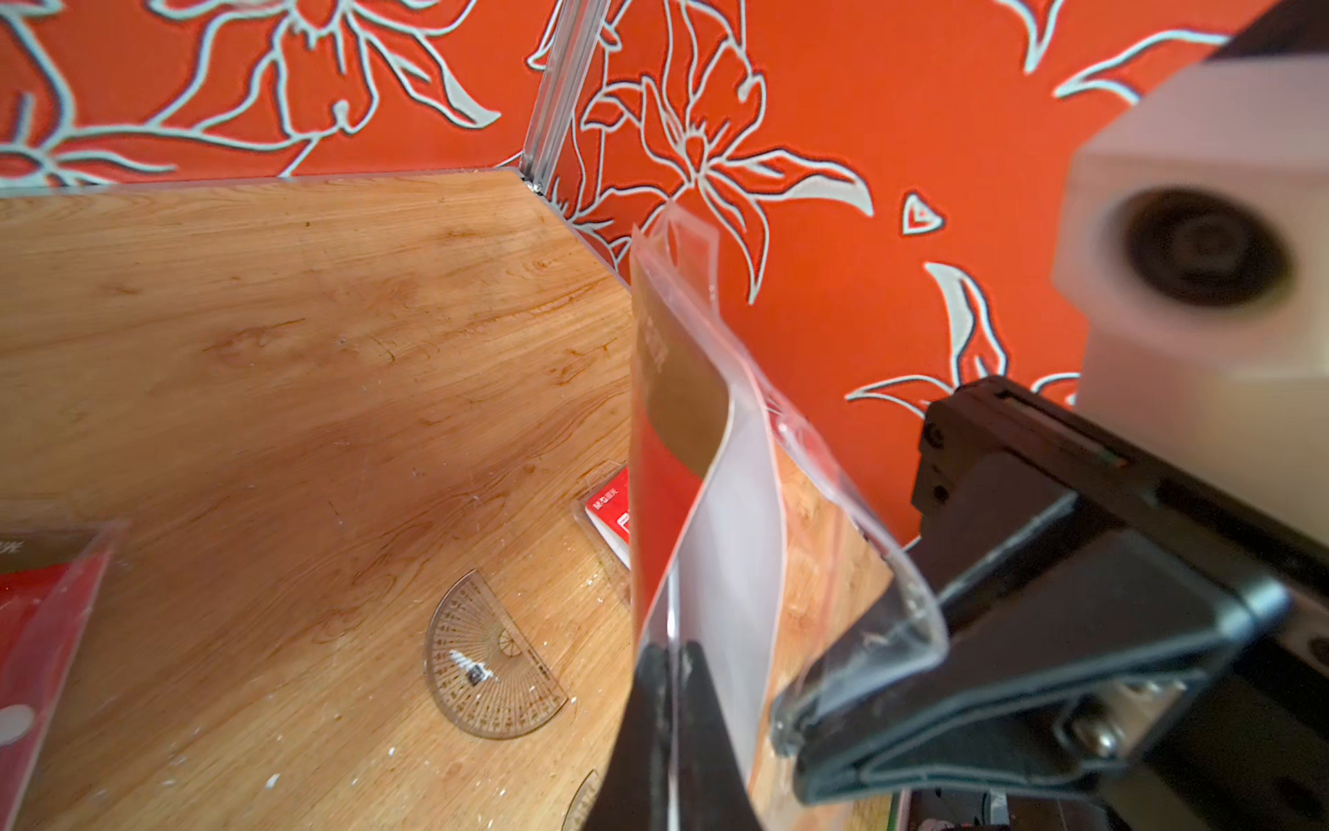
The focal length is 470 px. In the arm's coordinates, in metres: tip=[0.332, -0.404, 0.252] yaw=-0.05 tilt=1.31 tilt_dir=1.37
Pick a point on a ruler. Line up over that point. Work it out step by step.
Ruler: at (495, 690)
Going straight down, the gripper lands at: (462, 814)
Gap right in the image ≈ 0.002 m
Gap up in the image ≈ 0.053 m
Image right, in the arm's axes = (cos(yaw), sin(yaw)) = (cos(-0.05), sin(-0.05)) = (0.999, -0.050)
Image up, in the arm's axes = (-sin(yaw), cos(yaw)) = (0.050, 0.999)
Move = gap right * image right + gap up * image up = 0.002 * (0.999, -0.050) + 0.053 * (0.050, 0.999) = (0.005, 0.053) m
New position = tip + move = (0.332, -0.404) + (0.005, 0.053) = (0.337, -0.351) m
Length of the move = sqrt(0.005^2 + 0.053^2) = 0.053 m
Lined up to begin with (within 0.02 m)? 0.053 >= 0.02, so no
